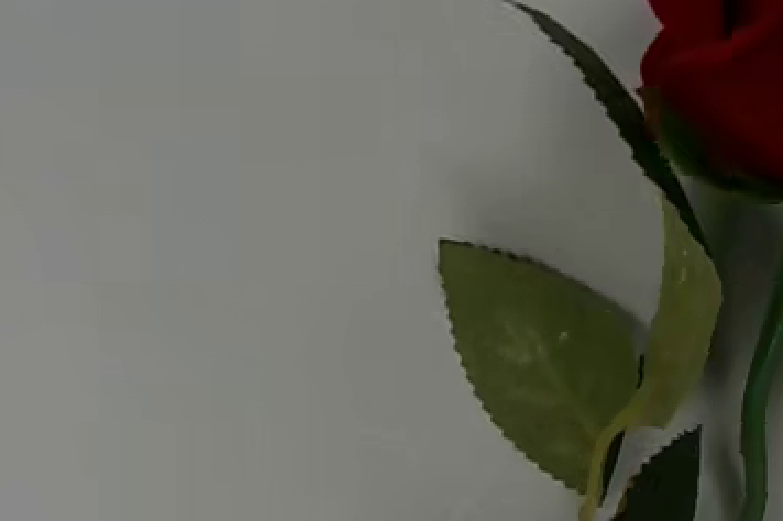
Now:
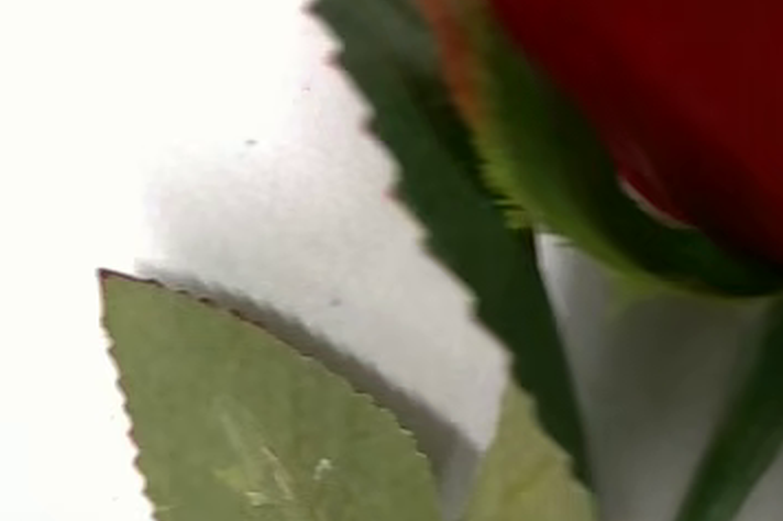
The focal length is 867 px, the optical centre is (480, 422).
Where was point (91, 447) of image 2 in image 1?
[435, 342]
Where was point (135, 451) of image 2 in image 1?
[454, 341]
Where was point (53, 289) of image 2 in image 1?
[412, 258]
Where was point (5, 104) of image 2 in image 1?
[383, 164]
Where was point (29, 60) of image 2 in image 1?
[395, 140]
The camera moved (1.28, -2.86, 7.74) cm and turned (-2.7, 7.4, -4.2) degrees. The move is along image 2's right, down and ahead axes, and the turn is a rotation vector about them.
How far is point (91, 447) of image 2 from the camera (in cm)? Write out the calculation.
In image 1: (435, 342)
Lens distortion: small
Corrected for the turn = (435, 342) rotated by (2.7, -7.4, 4.2) degrees = (329, 292)
Shift in x = 329 - 91 = 238 px
Pixels from centre = 329 - 480 = -151 px
Depth = (focal length · move right - pixels from centre · move ahead) / shift = (867 · 1.28 - (-151) · 7.74) / 238 = (1109.76 - (-1168.74)) / 238 = 2278.5 / 238 = 9.6 cm
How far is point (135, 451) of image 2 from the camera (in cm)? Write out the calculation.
In image 1: (454, 341)
Lens distortion: small
Corrected for the turn = (454, 341) rotated by (2.7, -7.4, 4.2) degrees = (348, 292)
Shift in x = 348 - 135 = 213 px
Pixels from centre = 348 - 480 = -132 px
Depth = (focal length · move right - pixels from centre · move ahead) / shift = (867 · 1.28 - (-132) · 7.74) / 213 = (1109.76 - (-1021.68)) / 213 = 2131.44 / 213 = 10.0 cm
